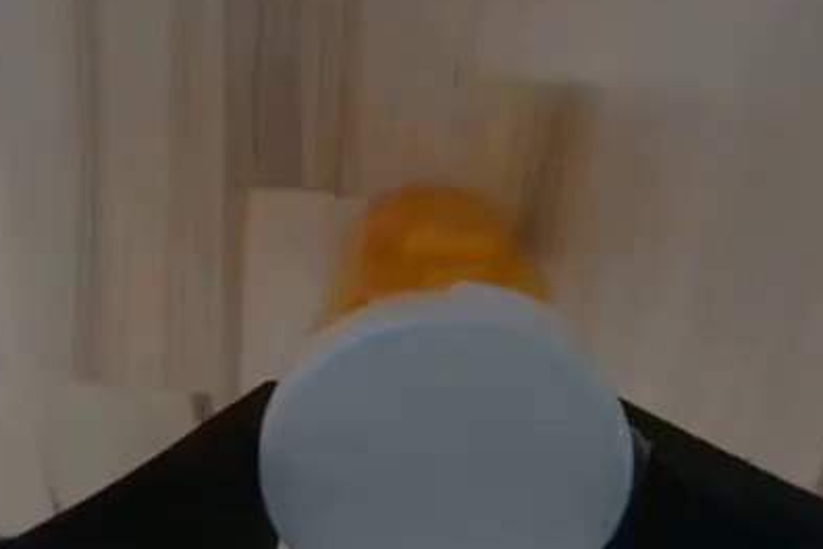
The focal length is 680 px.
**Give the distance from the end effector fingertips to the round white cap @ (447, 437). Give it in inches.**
approx. 1.3 inches

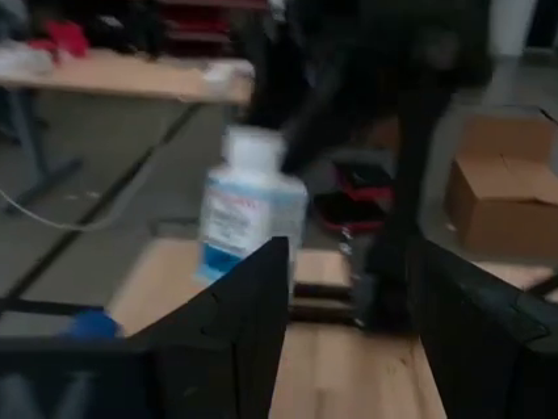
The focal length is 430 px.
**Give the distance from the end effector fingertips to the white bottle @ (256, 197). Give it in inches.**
approx. 4.2 inches

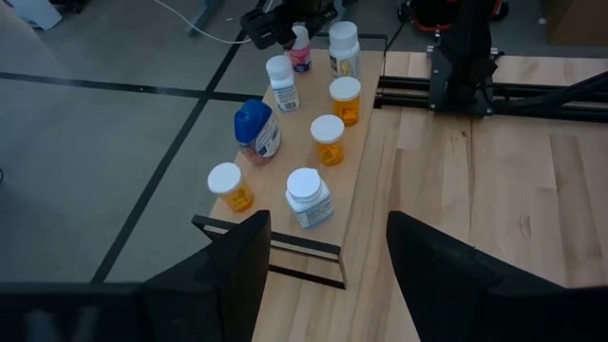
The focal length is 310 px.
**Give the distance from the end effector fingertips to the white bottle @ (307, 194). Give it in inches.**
approx. 9.2 inches

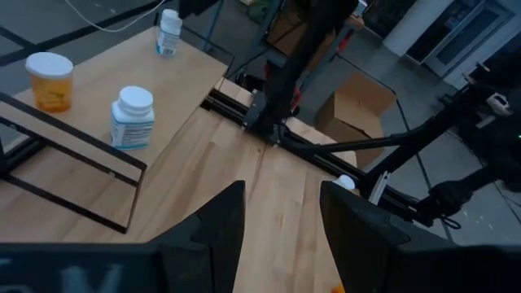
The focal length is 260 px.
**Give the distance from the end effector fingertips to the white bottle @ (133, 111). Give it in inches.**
approx. 11.0 inches

